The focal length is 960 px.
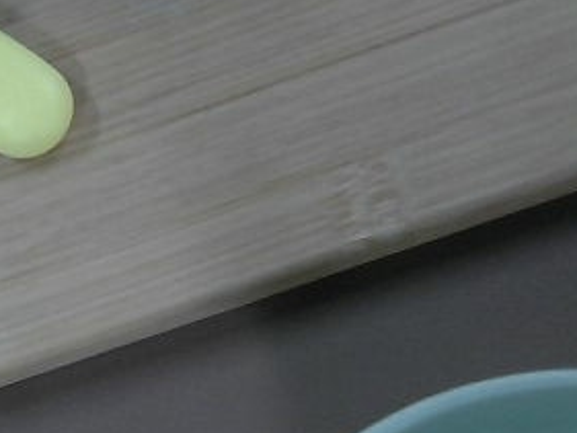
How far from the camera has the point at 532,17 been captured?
0.727ft

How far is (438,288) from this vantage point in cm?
22.2

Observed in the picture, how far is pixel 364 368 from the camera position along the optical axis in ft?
0.71

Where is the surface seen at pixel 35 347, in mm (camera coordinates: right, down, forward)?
(-54, 28, 200)

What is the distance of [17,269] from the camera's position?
204 mm

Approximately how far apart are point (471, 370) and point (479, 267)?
0.02 metres

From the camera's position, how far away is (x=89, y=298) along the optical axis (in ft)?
0.67

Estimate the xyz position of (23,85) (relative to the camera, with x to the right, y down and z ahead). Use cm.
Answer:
(-5.7, -2.9, 20.5)

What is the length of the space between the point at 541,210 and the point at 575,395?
0.05 meters

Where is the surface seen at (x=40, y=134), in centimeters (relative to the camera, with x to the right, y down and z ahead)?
(-5.3, -1.8, 20.4)

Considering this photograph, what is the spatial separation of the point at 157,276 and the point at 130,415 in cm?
3.4

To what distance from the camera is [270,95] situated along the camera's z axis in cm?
21.5

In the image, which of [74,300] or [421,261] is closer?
[74,300]

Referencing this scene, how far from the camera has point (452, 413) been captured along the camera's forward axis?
18.6 centimetres

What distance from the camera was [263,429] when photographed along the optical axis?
0.699ft

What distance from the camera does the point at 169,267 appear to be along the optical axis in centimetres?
20.5

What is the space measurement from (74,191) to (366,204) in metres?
0.06

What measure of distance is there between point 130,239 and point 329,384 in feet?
0.18

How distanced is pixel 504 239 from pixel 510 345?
24 mm
